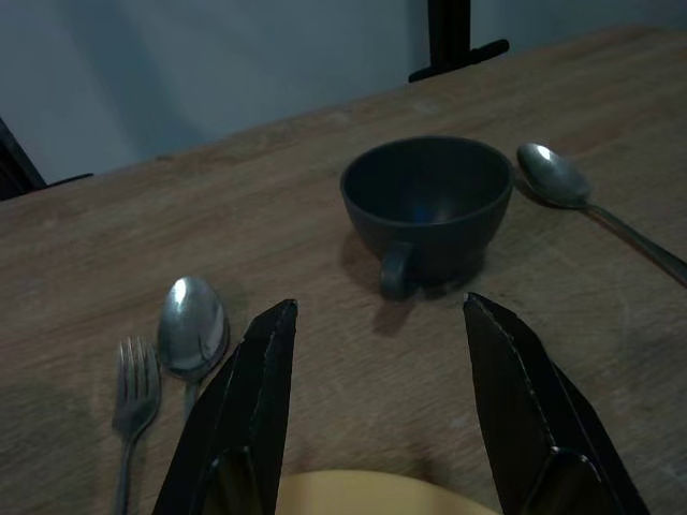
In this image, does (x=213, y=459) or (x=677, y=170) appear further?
(x=677, y=170)

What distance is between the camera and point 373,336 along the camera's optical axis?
23.8 cm

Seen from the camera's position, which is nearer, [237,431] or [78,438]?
[237,431]

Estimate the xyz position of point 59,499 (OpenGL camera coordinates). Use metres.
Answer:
(-0.130, -0.111, -0.193)

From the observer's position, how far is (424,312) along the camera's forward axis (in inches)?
9.68

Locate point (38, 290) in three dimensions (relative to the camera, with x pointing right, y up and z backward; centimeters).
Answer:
(-22.9, -2.5, -31.5)

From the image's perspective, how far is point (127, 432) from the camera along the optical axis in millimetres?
211

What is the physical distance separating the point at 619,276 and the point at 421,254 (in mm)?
123

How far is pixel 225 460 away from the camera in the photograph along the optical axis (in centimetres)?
6.2

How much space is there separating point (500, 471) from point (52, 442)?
9.05 inches

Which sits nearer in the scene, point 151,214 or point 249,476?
point 249,476

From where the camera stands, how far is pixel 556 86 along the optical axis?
457 mm

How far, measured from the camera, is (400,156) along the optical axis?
0.275m

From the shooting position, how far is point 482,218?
0.691 ft

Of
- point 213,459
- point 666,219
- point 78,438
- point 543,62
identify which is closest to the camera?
point 213,459

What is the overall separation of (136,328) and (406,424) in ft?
0.585

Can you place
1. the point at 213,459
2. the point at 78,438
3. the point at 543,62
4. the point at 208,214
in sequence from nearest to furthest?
1. the point at 213,459
2. the point at 78,438
3. the point at 208,214
4. the point at 543,62

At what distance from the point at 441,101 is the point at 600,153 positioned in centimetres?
18.5

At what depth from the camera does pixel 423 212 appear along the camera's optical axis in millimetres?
281

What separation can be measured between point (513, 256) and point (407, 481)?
0.530 feet

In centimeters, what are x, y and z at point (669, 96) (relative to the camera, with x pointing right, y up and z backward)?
(30.9, 15.3, -40.4)

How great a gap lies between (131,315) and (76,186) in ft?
0.800

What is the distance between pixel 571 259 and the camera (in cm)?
26.0
